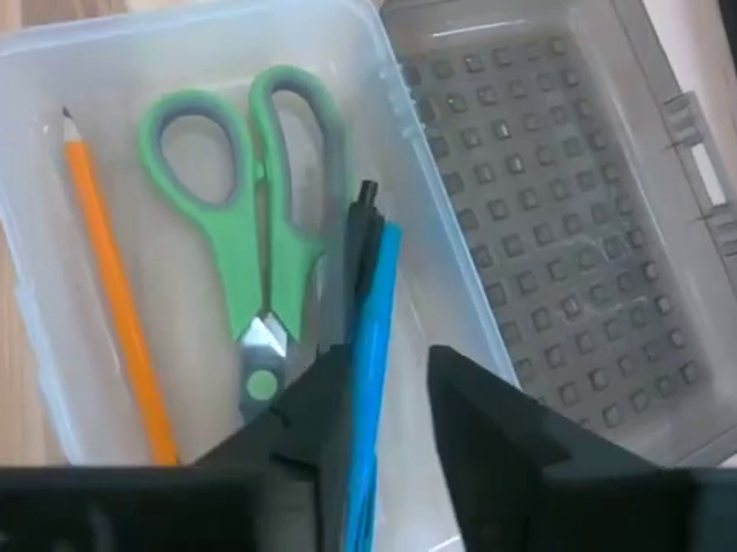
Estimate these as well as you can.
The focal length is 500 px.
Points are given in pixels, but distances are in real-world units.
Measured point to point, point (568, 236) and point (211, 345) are 6 in apart.
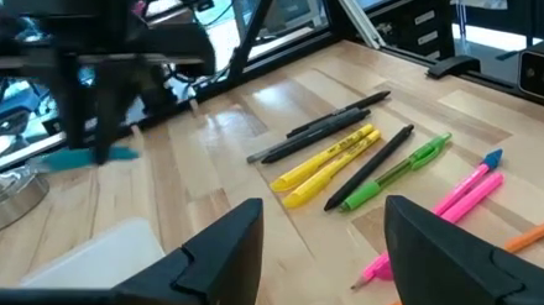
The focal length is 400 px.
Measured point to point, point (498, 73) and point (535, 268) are 19 in apart.
